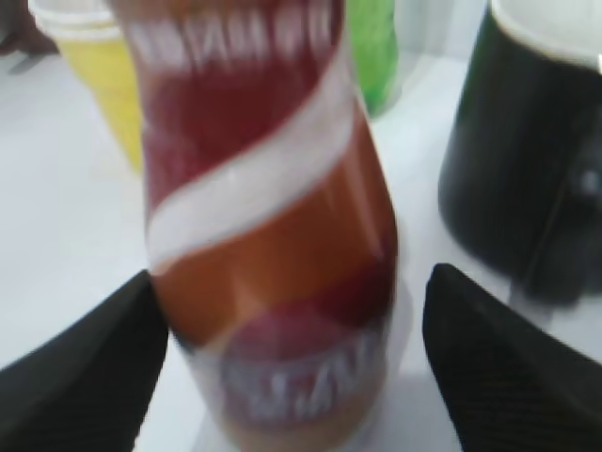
(1) How far apart are the point at x=46, y=176 and the point at x=402, y=410 in real space, point to point? I need it in centimetres. A rough figure will do. Say it as you would aloud.
Solution: twenty centimetres
(2) Say how much deeper the point at x=65, y=149 sits than the point at x=132, y=135. I need it in centimetres. A rough figure will do. Say it as you would aloud.
Solution: five centimetres
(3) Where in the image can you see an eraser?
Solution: not visible
(4) How long would a straight line from the white counter at x=66, y=217 to the point at x=76, y=370 be? I need it in centimetres. A rough figure will do. Say it as you would aloud.
Solution: fifteen centimetres
